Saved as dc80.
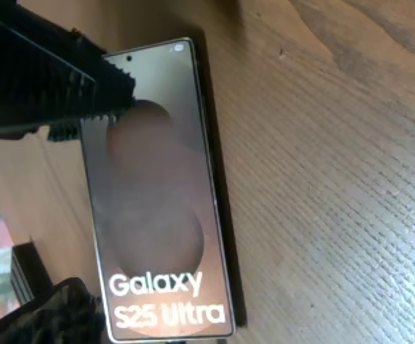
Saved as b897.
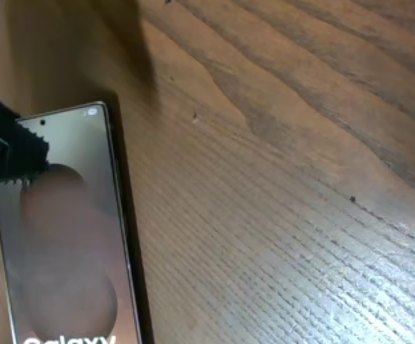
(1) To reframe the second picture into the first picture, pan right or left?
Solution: Left
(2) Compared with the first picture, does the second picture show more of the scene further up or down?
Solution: Up
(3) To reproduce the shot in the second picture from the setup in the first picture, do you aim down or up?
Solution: Up
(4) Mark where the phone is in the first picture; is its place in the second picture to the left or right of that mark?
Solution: Left
